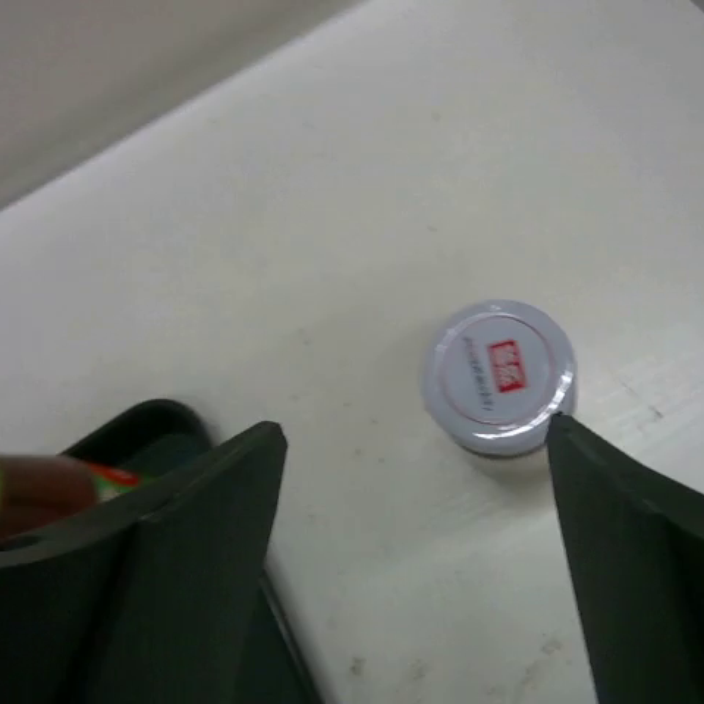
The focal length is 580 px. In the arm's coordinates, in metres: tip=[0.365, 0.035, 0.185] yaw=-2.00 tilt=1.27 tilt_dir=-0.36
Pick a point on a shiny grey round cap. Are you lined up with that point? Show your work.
Shiny grey round cap: at (497, 377)
Spot straight below the gripper: (504, 513)
Offset right in the picture ≈ 0.013 m
Offset up in the picture ≈ 0.039 m
Picture right, in the arm's axes = (cos(yaw), sin(yaw)) = (cos(-2.00), sin(-2.00)) = (-0.416, -0.909)
Picture up, in the arm's axes = (-sin(yaw), cos(yaw)) = (0.909, -0.416)
Move = offset right × picture right + offset up × picture up = 0.013 × (-0.416, -0.909) + 0.039 × (0.909, -0.416) = (0.030, -0.028) m
Target = tip + move = (0.365, 0.035) + (0.030, -0.028) = (0.395, 0.007) m
Length of the move = √(0.030² + (-0.028)²) = 0.041 m
Lined up (within 0.02 m)? 0.041 ≥ 0.02, so no
